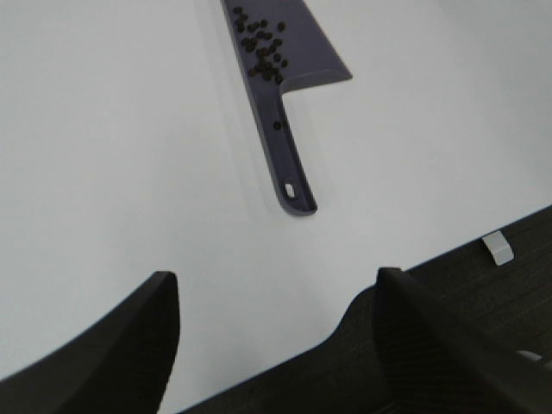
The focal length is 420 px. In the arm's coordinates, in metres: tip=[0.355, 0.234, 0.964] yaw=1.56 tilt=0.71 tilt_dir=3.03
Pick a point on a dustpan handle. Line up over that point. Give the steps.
Dustpan handle: pixel (293, 173)
Spot straight below the gripper: (242, 325)
Gap right in the picture ≈ 0.040 m
Gap up in the picture ≈ 0.125 m
Picture right, in the arm's axes = (cos(yaw), sin(yaw)) = (cos(1.56), sin(1.56)) = (0.011, 1.000)
Picture up, in the arm's axes = (-sin(yaw), cos(yaw)) = (-1.000, 0.011)
Move = gap right * picture right + gap up * picture up = 0.040 * (0.011, 1.000) + 0.125 * (-1.000, 0.011) = (-0.125, 0.041) m
Target = tip + move = (0.355, 0.234) + (-0.125, 0.041) = (0.230, 0.275) m
Length of the move = sqrt((-0.125)^2 + 0.041^2) = 0.132 m
Already lined up (within 0.02 m)? 0.132 >= 0.02, so no
